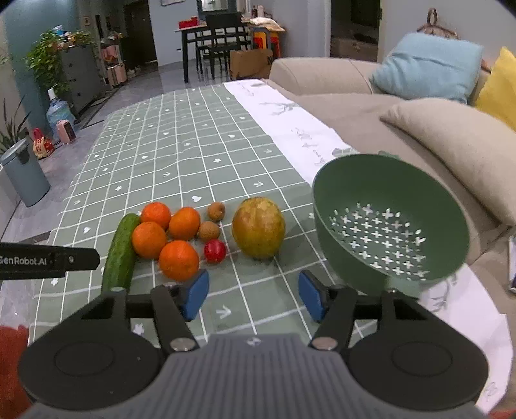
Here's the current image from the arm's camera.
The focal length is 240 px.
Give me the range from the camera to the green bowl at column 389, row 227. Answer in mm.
293 mm
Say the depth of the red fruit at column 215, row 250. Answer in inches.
11 in
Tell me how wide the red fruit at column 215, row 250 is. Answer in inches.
1 in
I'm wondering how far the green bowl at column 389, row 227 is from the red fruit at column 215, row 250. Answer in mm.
230 mm
